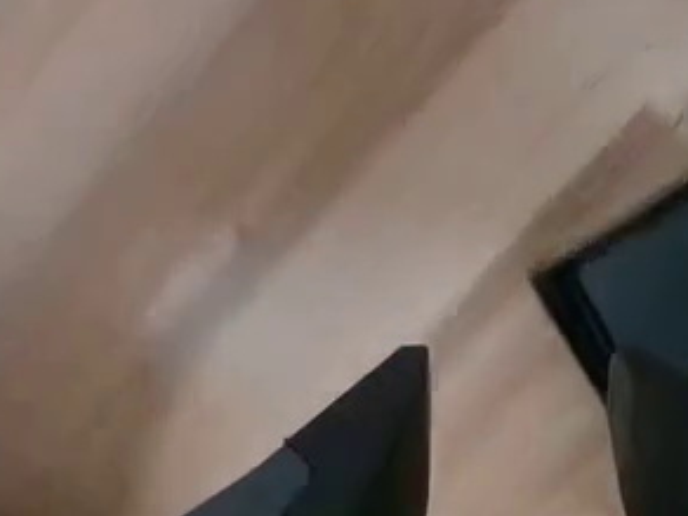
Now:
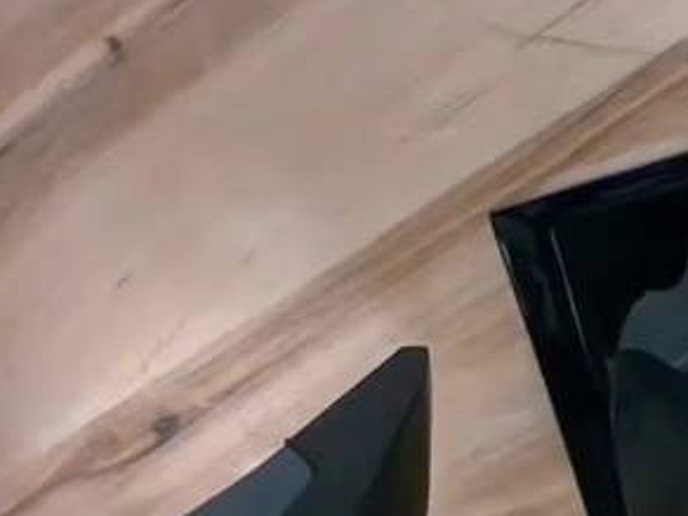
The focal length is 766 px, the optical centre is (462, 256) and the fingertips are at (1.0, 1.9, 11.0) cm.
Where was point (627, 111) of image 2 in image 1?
[594, 188]
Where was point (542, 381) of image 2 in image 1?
[591, 386]
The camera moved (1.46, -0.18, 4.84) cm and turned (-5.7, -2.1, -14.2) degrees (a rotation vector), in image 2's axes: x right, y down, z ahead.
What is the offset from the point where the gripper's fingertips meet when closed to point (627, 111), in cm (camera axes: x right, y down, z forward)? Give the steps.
Same point in image 1: (594, 188)
Lens distortion: small
Without the rotation = (594, 188) rotated by (5.7, 2.1, 14.2) degrees = (647, 149)
Shift in y = 149 - 111 = 38 px
Pixels from centre = 149 - 256 = -107 px
Depth = (focal length · move down - pixels from centre · move ahead) / shift = (766 · (-0.18) - (-107) · 4.84) / 38 = (-137.88 - (-517.88)) / 38 = 380 / 38 = 10.0 cm
Right of the camera = (x - centre x) · depth / focal length = (627 - 462) · 10.0 / 766 = 2.2 cm
Down from the camera = (y - centre y) · depth / focal length = (111 - 256) · 10.0 / 766 = -1.9 cm
Offset = (right, down, depth) - fingertips = (2.2, -1.9, 10.0) - (1.0, 1.9, 11.0) = (1.2, -3.8, -1.0) cm
Is that point where the fingertips would close? no
